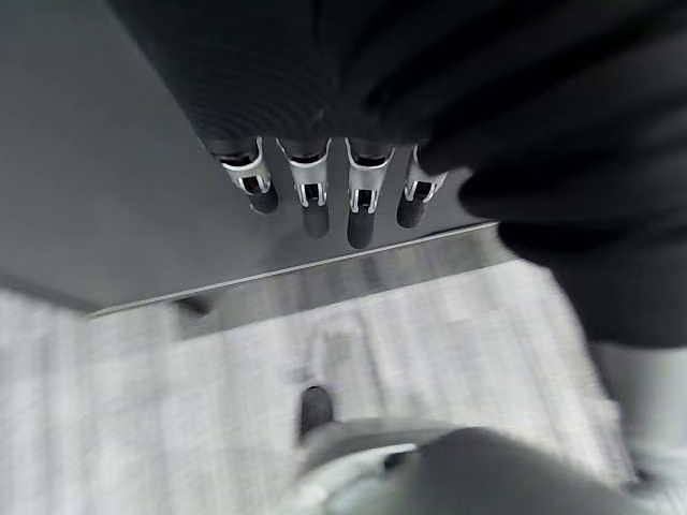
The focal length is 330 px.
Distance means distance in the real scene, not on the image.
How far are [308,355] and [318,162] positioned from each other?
66.0cm

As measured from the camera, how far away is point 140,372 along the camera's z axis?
2.505ft

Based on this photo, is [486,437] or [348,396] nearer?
[486,437]

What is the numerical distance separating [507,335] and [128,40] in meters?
0.78

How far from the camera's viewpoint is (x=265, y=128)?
0.08 meters

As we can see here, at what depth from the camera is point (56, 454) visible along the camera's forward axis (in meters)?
0.72

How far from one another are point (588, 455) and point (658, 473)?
26.20 inches

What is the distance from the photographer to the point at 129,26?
57 mm

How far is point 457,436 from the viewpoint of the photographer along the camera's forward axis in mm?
214

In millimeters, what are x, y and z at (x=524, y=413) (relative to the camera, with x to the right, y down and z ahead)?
(357, 282, 695)

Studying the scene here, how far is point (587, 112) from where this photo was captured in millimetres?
52

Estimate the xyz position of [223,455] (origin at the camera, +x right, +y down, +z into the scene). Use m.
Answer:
(-0.262, 0.369, 0.695)

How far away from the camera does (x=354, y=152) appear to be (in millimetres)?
123

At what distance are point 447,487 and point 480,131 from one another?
7.32 inches

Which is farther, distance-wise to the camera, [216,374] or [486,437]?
[216,374]

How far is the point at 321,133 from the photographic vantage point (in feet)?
0.25

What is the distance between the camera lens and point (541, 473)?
15.8cm

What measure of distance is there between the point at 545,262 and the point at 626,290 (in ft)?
0.07

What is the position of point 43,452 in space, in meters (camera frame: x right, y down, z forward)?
(-0.663, 0.379, 0.718)

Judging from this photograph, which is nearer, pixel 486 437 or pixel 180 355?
pixel 486 437

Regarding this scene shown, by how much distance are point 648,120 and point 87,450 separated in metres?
0.98
